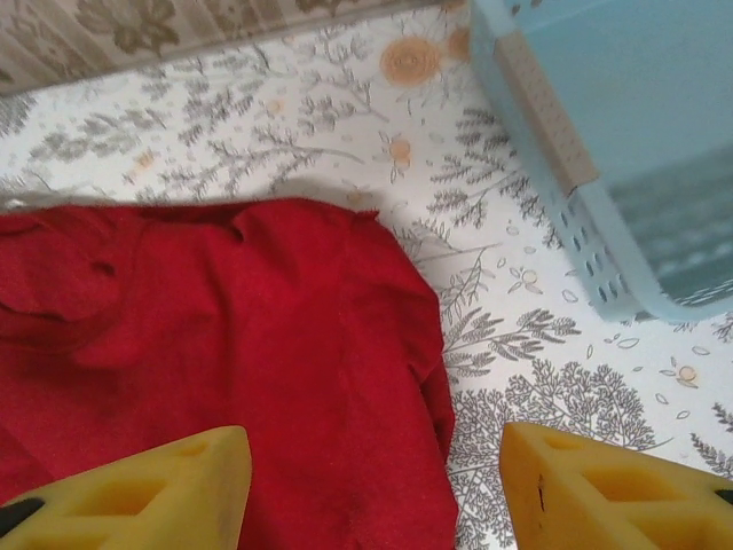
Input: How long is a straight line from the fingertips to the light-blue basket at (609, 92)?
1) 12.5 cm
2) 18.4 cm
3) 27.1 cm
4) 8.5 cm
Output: 3)
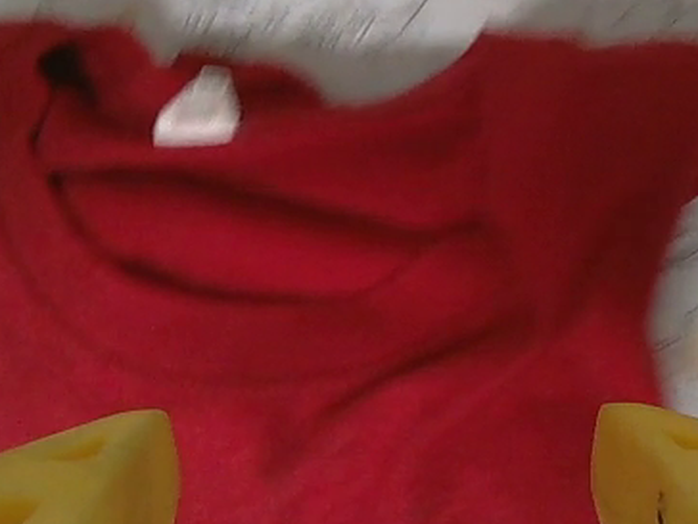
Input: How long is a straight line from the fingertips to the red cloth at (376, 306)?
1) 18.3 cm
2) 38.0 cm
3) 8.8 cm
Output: 3)
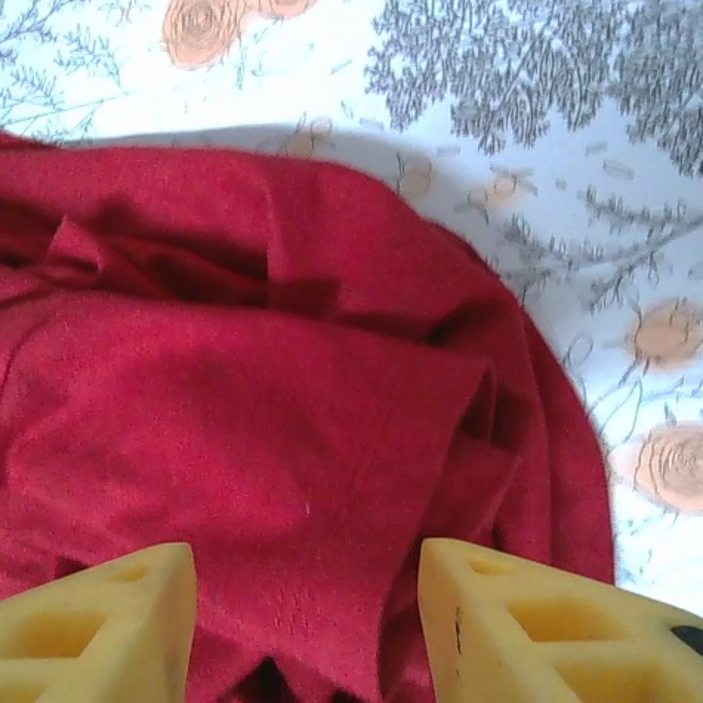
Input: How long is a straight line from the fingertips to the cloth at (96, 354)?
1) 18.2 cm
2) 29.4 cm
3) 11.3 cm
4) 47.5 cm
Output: 3)
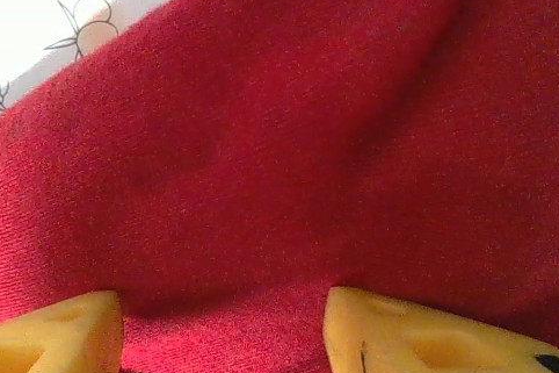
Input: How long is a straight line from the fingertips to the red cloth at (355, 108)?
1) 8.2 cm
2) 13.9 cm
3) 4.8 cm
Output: 3)
